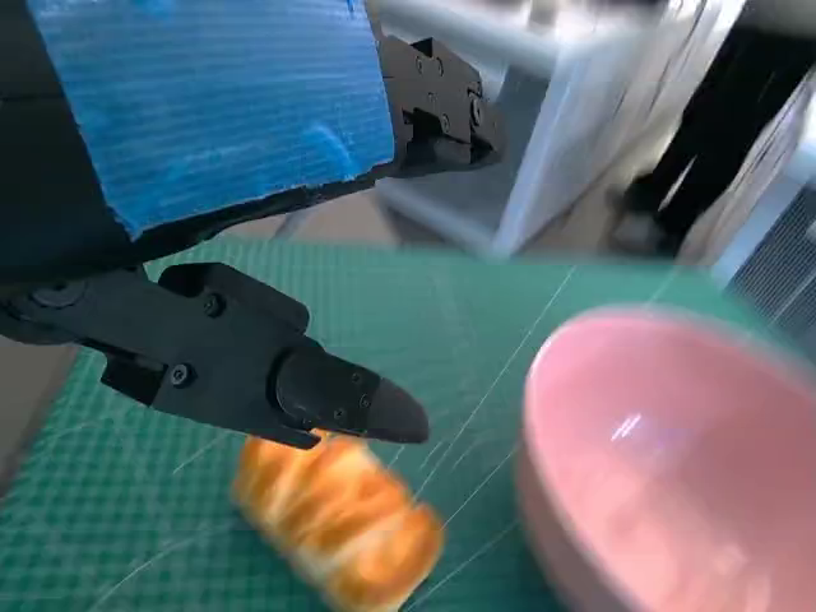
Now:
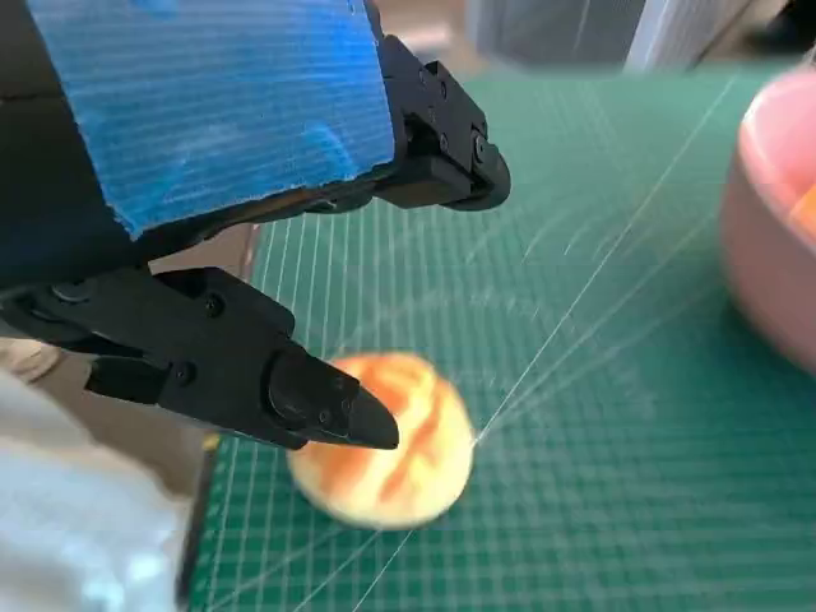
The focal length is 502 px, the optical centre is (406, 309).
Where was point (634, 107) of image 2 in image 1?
[481, 297]
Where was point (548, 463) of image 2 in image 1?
out of view
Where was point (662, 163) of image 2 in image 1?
[500, 361]
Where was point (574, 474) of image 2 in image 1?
out of view
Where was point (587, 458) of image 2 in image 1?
out of view
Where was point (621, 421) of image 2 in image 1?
out of view
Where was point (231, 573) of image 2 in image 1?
out of view
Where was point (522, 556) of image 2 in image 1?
out of view
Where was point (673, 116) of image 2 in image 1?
[516, 309]
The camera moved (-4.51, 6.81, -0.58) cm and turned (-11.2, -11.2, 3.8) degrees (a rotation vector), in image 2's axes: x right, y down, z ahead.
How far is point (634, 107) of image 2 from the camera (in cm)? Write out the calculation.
Same point in image 1: (481, 297)
Lens distortion: small
Corrected for the turn = (481, 297) rotated by (11.2, 11.2, -3.8) degrees = (585, 185)
Parallax in y = 185 − 107 = 78 px
Pixels from centre = 185 − 309 = -124 px
Depth = (focal length × move down − pixels from centre × move ahead) / parallax = (502 × 6.81 − (-124) × (-0.58)) / 78 = (3418.62 − 71.92) / 78 = 3346.7 / 78 = 42.9 cm
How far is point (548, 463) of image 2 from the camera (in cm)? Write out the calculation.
Same point in image 1: out of view, so can't triangulate
Depth by eye ≈ 23.3 cm
